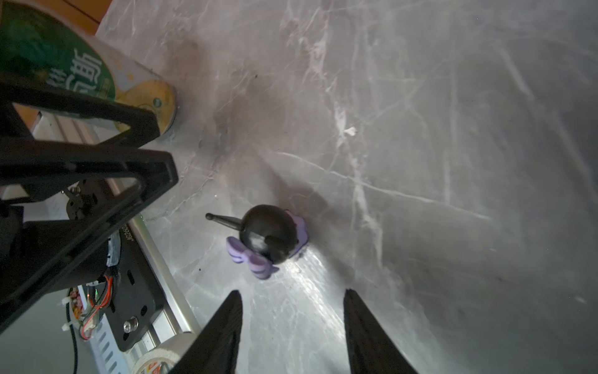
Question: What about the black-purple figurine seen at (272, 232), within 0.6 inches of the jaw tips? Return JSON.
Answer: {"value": false}

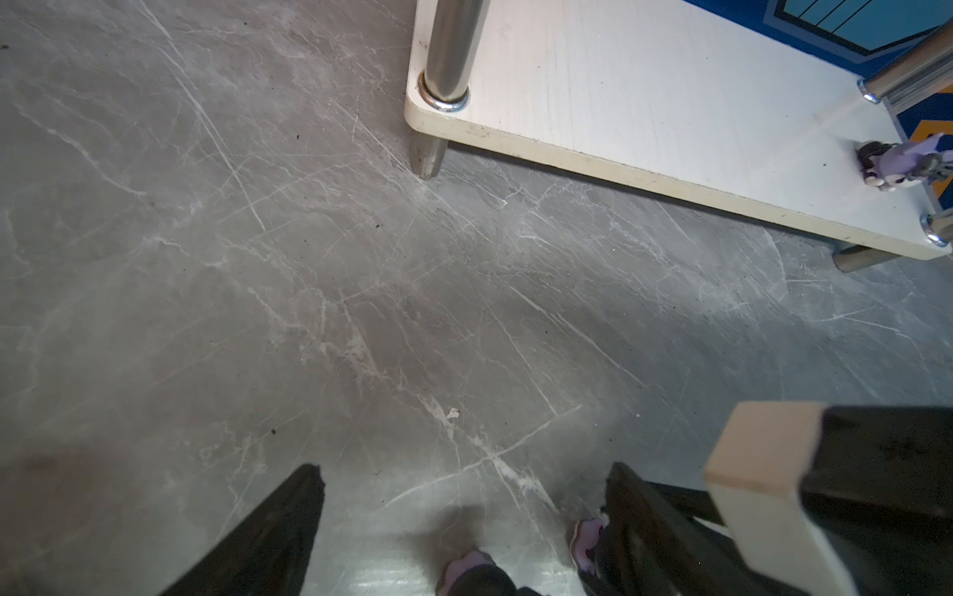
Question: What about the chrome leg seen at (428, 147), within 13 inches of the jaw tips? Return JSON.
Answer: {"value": true}

